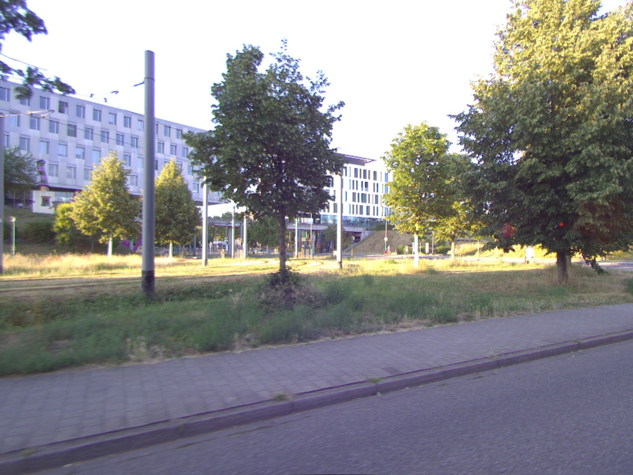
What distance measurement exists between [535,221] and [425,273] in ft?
21.0

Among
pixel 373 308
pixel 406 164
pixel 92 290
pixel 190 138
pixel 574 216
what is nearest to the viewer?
pixel 373 308

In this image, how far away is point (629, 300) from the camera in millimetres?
10016

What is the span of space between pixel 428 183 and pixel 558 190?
922cm

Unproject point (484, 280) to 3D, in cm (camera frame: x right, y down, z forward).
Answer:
(708, 173, 1606)

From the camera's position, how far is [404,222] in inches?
943

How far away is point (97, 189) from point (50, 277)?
2392cm

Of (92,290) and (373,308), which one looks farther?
(92,290)

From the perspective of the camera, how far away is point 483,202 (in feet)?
49.2

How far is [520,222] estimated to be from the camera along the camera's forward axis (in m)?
14.2

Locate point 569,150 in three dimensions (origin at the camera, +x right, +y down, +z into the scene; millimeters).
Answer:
(8490, -2815, 12650)

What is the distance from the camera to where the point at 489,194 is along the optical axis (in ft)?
43.6

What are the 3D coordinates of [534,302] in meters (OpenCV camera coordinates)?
(5.24, 1.49, 9.09)

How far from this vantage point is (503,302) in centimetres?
928

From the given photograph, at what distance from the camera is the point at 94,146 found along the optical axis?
252 feet

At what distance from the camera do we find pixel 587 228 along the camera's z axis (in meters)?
11.6

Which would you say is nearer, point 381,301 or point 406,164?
point 381,301

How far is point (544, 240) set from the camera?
12.8 metres

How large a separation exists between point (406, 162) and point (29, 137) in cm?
7336

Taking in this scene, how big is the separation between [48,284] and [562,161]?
52.9 ft

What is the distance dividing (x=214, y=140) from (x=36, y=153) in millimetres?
77779

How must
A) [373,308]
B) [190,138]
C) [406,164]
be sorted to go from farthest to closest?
[406,164] → [190,138] → [373,308]

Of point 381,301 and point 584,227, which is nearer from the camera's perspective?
point 381,301
